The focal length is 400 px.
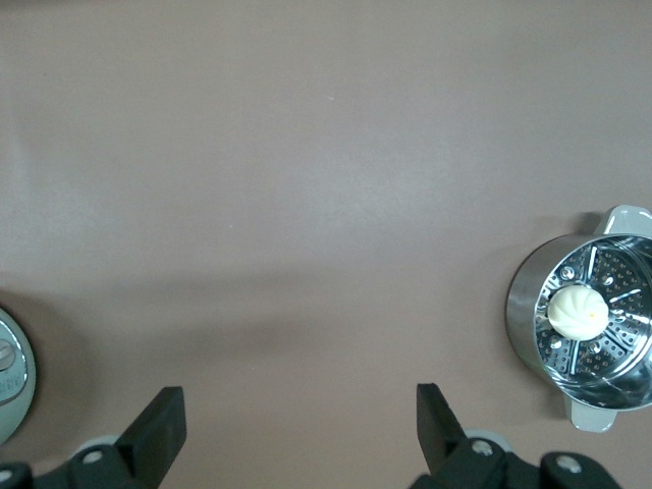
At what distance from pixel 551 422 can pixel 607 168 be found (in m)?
0.391

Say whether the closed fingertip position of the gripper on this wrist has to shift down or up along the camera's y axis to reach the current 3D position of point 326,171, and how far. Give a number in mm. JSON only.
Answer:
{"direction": "up", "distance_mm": 167}

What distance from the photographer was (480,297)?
22.95 inches

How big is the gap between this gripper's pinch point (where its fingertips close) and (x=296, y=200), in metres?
0.426

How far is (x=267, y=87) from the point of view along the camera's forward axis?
22.01 inches

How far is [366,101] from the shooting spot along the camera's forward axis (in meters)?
0.563

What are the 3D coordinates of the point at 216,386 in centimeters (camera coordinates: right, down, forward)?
(-16.6, 20.9, 58.3)

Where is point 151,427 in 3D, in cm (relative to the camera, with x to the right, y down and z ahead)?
(-5.4, 5.6, 12.0)

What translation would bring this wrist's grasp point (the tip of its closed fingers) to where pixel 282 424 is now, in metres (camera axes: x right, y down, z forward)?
(-0.058, 0.207, 0.424)

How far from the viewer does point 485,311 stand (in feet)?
1.917

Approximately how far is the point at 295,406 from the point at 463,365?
25.8 centimetres

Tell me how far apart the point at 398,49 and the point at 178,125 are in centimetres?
33.2

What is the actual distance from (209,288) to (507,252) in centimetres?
44.2

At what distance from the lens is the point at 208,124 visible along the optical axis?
0.561m

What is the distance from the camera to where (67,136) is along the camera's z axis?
1.830 ft

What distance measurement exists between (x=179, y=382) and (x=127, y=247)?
21.3cm

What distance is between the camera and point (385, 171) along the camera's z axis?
0.569 m

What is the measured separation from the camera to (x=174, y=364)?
580 millimetres

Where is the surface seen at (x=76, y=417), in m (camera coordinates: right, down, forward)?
(-0.375, 0.255, 0.581)

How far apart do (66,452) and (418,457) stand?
52.8cm

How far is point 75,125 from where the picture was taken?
557 mm

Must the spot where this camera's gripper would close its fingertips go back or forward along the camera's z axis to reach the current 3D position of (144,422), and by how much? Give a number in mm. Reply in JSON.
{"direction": "back", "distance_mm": 43}
